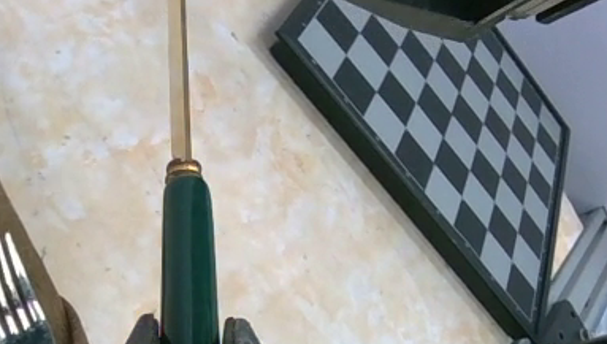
**Question:** Estimate how far from the lens the surface at (501, 244) is.
**Answer:** I'd estimate 22.6 in.

**Question:** Is it the surface at (582, 176) or the surface at (370, 92) that's farther from the camera?
**Answer:** The surface at (582, 176) is deeper.

**Question:** Let me know whether the surface at (140, 114) is farther from the camera than 20 in.
**Answer:** no

**Question:** How much deeper does the surface at (390, 86) sit in the image than the surface at (11, 160)?
**Answer:** Something like 9.6 in.

**Question:** Estimate the distance between the camera and the surface at (211, 175).
**Answer:** About 15.6 in.

